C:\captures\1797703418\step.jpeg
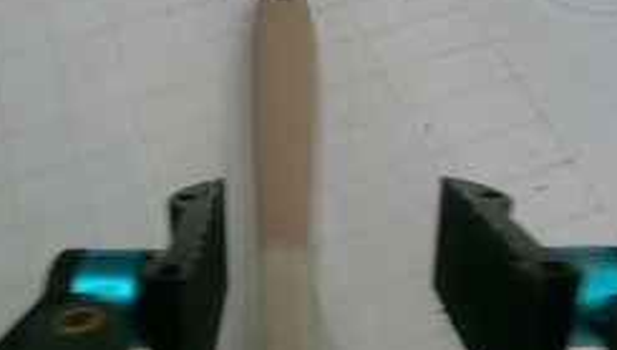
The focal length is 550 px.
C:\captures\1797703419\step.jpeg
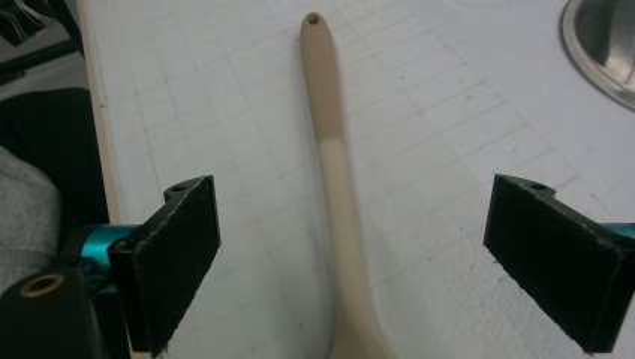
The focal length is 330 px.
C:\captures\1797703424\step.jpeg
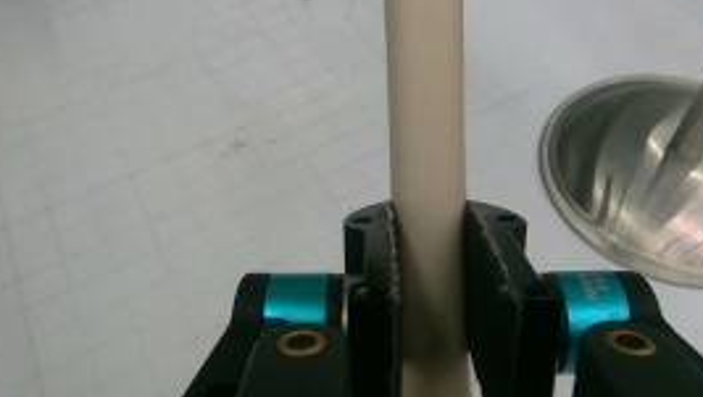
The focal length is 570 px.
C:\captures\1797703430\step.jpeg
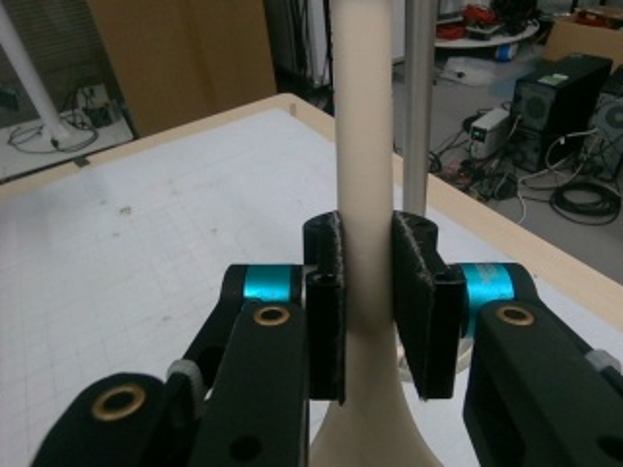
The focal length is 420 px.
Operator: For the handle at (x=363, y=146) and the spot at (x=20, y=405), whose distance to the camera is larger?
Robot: the spot at (x=20, y=405)
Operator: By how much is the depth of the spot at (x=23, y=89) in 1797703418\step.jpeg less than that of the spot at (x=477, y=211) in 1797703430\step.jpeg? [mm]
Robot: 318 millimetres
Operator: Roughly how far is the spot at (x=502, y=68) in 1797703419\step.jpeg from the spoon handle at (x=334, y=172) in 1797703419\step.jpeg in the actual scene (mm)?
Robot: 132 millimetres
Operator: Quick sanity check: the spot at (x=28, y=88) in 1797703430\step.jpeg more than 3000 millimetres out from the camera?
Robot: no
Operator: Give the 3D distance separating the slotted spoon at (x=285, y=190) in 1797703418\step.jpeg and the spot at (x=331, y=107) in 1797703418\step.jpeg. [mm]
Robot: 46 millimetres
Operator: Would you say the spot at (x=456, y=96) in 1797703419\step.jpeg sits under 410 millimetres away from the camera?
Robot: yes
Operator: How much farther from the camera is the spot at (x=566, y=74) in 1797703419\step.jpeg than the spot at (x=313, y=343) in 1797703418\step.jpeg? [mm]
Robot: 39 millimetres
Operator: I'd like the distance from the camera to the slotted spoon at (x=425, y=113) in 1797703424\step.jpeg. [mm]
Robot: 96 millimetres
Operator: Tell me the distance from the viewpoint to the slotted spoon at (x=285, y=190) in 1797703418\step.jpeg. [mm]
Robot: 174 millimetres
